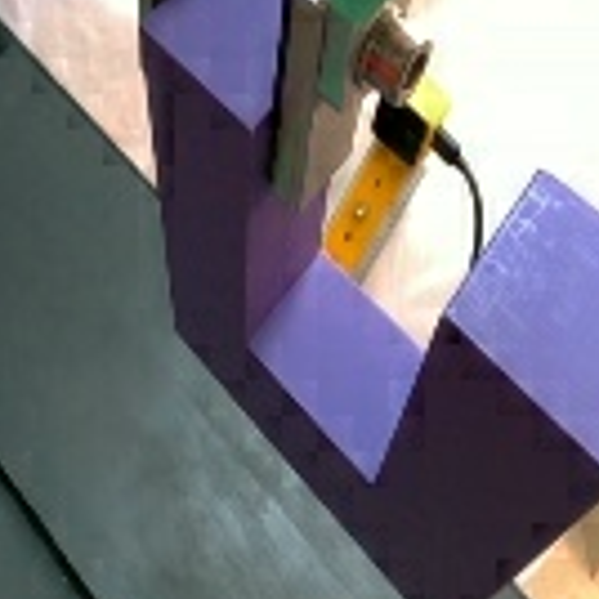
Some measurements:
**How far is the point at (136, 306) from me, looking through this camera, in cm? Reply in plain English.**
The camera is separated from the point at (136, 306) by 52 cm.

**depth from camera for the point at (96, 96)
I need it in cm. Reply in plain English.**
The camera sees the point at (96, 96) at a depth of 64 cm.

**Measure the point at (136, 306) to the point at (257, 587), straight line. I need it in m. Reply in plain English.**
The straight-line distance between the point at (136, 306) and the point at (257, 587) is 0.17 m.

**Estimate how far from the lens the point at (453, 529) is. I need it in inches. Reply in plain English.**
From where the picture was taken, the point at (453, 529) is about 6 in away.

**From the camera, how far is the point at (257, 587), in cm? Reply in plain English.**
The point at (257, 587) sits 46 cm from the camera.

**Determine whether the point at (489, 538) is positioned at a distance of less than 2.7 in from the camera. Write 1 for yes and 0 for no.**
0

